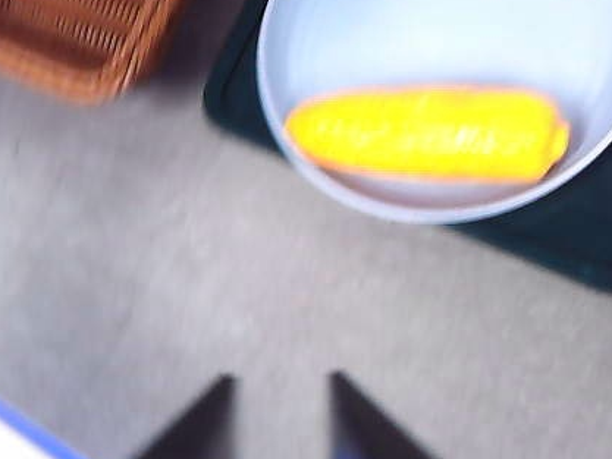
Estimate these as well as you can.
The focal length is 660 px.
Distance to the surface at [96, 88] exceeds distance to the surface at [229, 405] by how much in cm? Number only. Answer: 25.1
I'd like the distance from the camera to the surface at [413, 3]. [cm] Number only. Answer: 37.6
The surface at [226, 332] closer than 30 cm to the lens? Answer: no
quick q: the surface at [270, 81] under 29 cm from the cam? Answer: no
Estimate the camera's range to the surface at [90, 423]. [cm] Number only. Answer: 38.7
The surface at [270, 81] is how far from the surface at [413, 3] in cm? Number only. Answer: 9.1
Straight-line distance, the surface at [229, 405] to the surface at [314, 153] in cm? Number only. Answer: 25.1
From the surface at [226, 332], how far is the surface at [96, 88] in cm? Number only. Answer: 15.3
